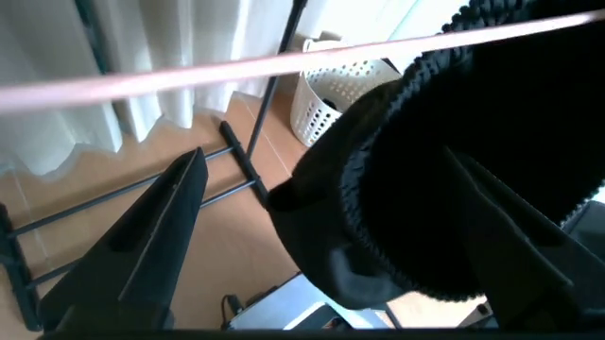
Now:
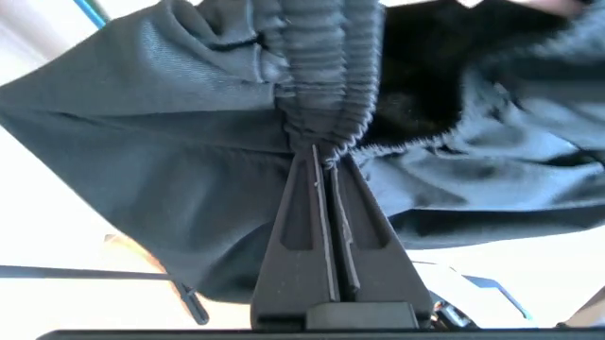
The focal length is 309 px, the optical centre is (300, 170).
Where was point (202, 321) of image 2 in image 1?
[36, 325]
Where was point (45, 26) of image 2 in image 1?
out of view
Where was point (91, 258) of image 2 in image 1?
out of view
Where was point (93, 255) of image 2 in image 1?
out of view
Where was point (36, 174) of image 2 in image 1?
out of view
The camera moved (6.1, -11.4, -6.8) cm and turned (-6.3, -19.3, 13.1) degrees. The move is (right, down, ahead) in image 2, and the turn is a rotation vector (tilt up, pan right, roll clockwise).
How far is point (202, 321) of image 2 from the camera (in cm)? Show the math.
In image 1: (36, 325)
Lens distortion: small
With the camera's turn undone = (36, 325) rotated by (6.3, 19.3, -13.1) degrees = (214, 296)
Parallax in y = 296 - 321 = -25 px
Pixels from centre = 296 - 170 = 126 px
Depth = (focal length * move down - pixels from centre * move ahead) / parallax = (309 * (-11.4) - 126 * (-6.8)) / (-25) = (-3522.6 - (-856.8)) / (-25) = -2665.8 / (-25) = 106.6 cm
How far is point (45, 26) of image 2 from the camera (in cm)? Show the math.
In image 1: out of view, so can't triangulate
Depth ≈ 54.7 cm
